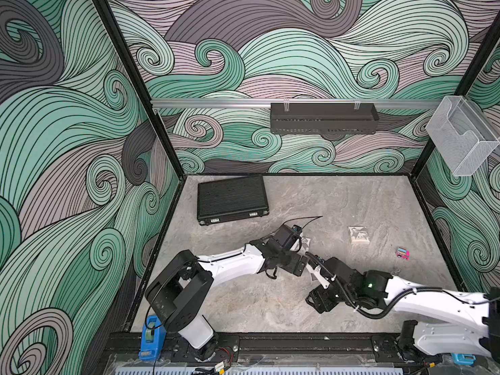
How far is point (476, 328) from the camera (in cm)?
44.1
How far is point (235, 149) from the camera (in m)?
1.186
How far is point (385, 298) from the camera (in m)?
0.535
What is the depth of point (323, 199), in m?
1.150
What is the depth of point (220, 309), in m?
0.831
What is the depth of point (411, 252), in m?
0.965
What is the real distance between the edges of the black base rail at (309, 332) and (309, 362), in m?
0.079
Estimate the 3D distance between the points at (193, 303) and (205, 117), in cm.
81.8
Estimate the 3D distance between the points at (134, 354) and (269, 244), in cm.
53.6
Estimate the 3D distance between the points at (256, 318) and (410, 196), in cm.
87.1
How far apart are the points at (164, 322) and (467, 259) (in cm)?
102.3
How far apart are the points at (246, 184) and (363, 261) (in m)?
0.589
